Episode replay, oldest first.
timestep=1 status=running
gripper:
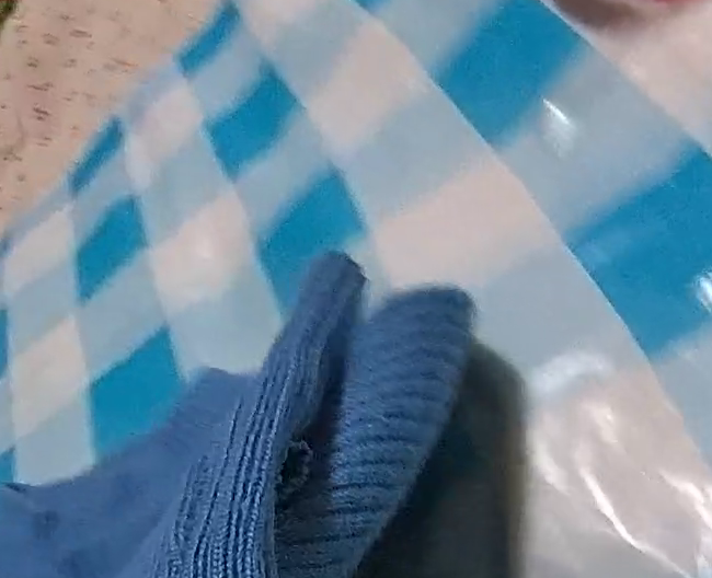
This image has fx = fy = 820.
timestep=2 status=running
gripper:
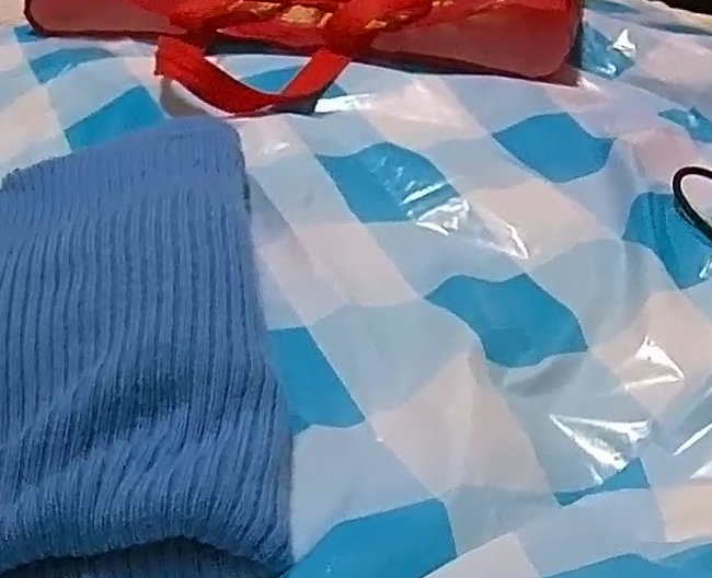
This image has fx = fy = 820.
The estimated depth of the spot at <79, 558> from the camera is twenty centimetres.
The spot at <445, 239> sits thirty-seven centimetres from the camera.
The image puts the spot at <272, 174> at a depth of forty centimetres.
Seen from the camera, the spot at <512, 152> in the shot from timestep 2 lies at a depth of forty-three centimetres.
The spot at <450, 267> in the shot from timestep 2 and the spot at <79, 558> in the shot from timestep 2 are twenty centimetres apart.
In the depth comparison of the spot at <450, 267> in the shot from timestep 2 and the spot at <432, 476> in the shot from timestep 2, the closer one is the spot at <432, 476> in the shot from timestep 2.
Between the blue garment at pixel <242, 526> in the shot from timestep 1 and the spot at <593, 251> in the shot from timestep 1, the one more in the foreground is the blue garment at pixel <242, 526> in the shot from timestep 1.
